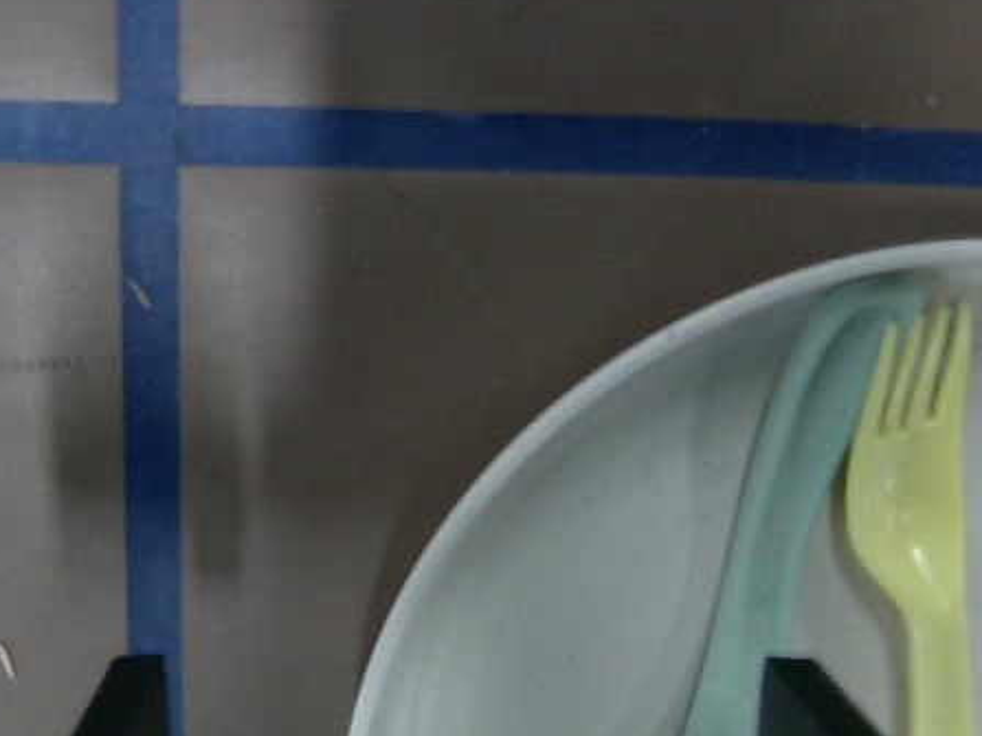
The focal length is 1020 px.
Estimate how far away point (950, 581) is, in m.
0.190
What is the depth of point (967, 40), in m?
0.179
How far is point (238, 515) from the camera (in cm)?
18.6
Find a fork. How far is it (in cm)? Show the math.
Position in the image: (906, 510)
Edges: (851, 543), (963, 541)
Span in pixels = sqrt((963 - 851)^2 + (543 - 541)^2) = 112 px
Physical span ≈ 2.1 cm
Depth = focal length * physical span / span in pixels = 1020 * 2.1 / 112 = 19.1 cm
